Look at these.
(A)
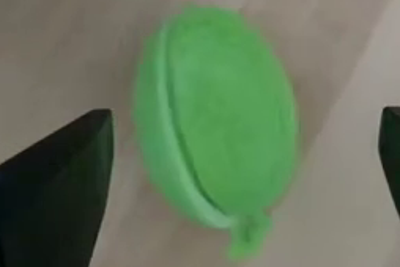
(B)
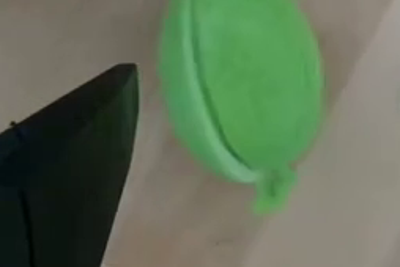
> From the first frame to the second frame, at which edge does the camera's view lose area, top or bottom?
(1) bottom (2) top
(2) top
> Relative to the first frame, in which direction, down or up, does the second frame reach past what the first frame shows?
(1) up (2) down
(2) down
